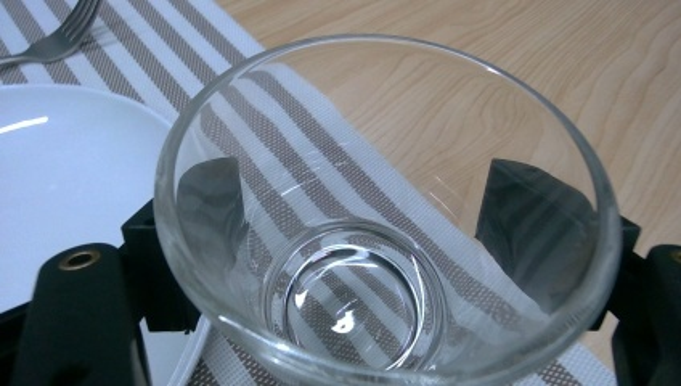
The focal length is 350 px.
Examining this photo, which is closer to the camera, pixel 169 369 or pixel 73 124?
pixel 169 369

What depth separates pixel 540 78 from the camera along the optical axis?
239 mm

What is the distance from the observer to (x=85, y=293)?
0.196ft

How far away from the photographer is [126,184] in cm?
17.5

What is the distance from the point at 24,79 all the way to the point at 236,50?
12.7 centimetres

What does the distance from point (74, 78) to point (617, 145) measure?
1.111 ft

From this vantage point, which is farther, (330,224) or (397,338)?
(330,224)

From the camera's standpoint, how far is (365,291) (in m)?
0.16

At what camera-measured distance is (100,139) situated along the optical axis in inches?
7.18

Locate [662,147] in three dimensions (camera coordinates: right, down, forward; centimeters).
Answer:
(20.1, -2.9, 21.6)

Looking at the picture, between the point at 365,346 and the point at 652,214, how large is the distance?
17.8 centimetres

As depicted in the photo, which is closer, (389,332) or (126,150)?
(389,332)

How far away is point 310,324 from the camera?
0.480 ft

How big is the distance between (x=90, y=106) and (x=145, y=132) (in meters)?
0.04

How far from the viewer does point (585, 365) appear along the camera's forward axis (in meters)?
0.15

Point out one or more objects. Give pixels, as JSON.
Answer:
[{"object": "glass", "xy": [386, 121]}]

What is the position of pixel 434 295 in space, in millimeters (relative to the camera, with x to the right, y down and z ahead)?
(41, 44, 151)

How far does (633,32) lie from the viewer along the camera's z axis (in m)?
0.27
